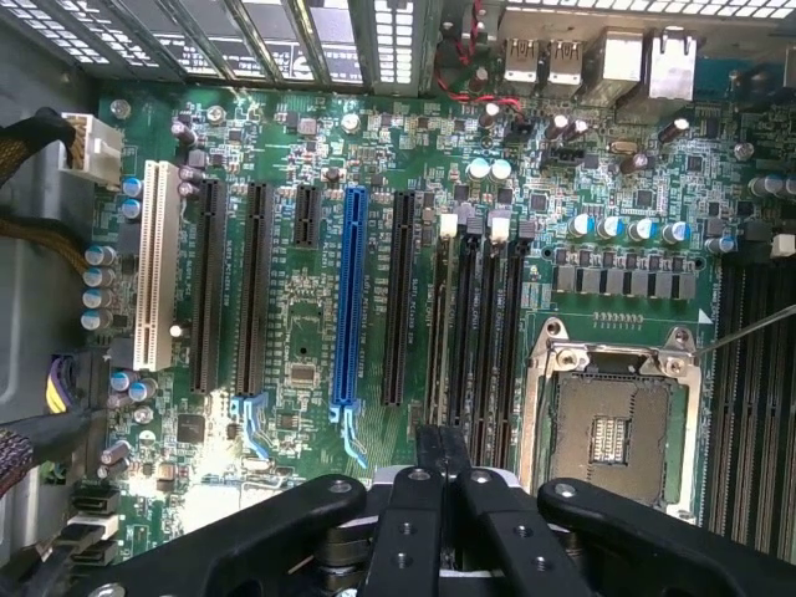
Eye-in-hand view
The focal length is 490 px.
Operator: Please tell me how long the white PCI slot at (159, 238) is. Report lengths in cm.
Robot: 8.3 cm.
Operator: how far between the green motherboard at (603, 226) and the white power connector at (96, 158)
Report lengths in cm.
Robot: 20.6 cm.
